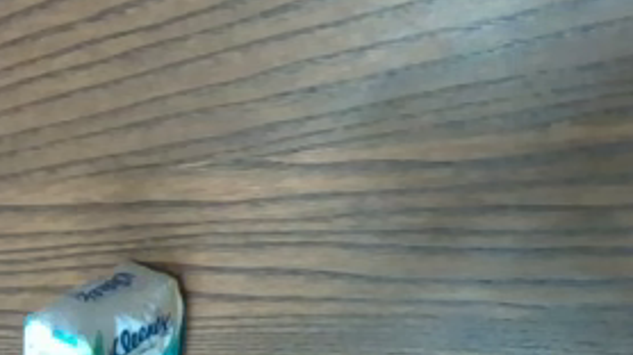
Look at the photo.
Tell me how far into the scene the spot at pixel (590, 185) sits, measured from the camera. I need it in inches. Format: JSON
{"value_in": 7.9}
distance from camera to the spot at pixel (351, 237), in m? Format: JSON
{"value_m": 0.226}
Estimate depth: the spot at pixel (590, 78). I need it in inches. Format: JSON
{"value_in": 7.7}
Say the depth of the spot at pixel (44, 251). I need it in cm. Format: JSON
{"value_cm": 26.6}
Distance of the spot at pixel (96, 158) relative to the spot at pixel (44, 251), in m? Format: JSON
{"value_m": 0.043}
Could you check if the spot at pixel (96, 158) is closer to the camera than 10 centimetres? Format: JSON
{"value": false}
